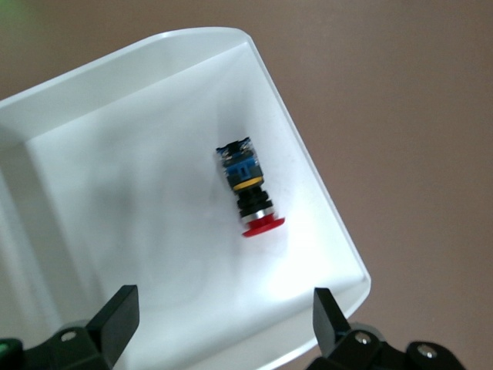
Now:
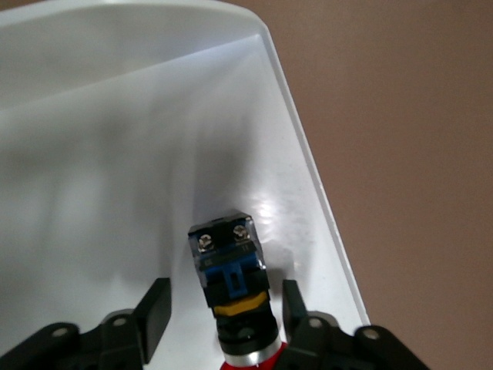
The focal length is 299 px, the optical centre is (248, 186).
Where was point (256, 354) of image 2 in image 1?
[261, 211]
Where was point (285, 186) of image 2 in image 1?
[271, 127]
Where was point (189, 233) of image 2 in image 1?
[217, 149]
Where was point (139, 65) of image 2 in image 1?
[179, 68]
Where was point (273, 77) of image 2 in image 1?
[257, 64]
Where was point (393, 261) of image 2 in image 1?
[378, 197]
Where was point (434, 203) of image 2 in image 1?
[406, 149]
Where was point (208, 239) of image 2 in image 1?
[226, 151]
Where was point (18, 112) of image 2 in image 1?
[116, 104]
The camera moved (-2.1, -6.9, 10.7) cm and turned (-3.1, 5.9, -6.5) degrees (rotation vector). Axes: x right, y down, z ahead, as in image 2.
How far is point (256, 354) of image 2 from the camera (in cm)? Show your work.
Match in image 1: (261, 211)
Lens distortion: small
With the camera's turn undone = (261, 211) rotated by (3.1, -5.9, 6.5) degrees = (228, 194)
Disparity in y = 194 - 354 = -160 px
Pixels from centre = 194 - 186 = 8 px
Depth = (focal length · move down - pixels from centre · move ahead) / disparity = (299 · (-6.9) - 8 · 10.7) / (-160) = (-2063.1 - 85.6) / (-160) = -2148.7 / (-160) = 13.4 cm
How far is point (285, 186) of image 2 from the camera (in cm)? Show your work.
Match in image 1: (271, 127)
Lens distortion: small
With the camera's turn undone = (271, 127) rotated by (3.1, -5.9, 6.5) degrees = (248, 112)
Disparity in y = 112 - 186 = -74 px
Pixels from centre = 112 - 186 = -74 px
Depth = (focal length · move down - pixels from centre · move ahead) / disparity = (299 · (-6.9) - (-74) · 10.7) / (-74) = (-2063.1 - (-791.8)) / (-74) = -1271.3 / (-74) = 17.2 cm
